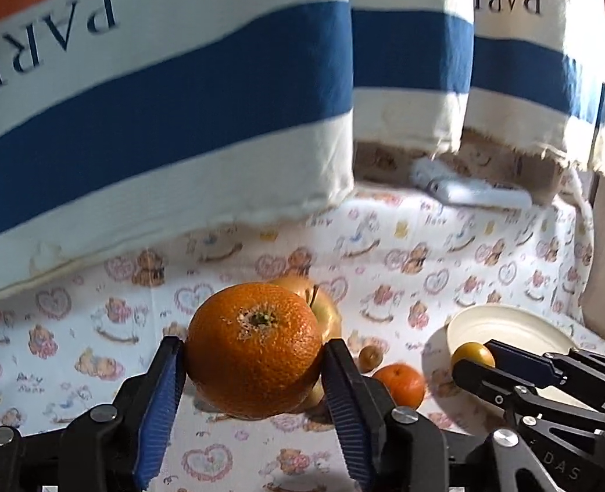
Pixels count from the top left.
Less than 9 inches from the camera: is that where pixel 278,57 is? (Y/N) Y
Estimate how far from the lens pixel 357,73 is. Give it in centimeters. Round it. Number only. 24
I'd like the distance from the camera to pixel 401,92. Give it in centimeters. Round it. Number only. 24
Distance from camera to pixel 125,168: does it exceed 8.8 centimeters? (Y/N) Y
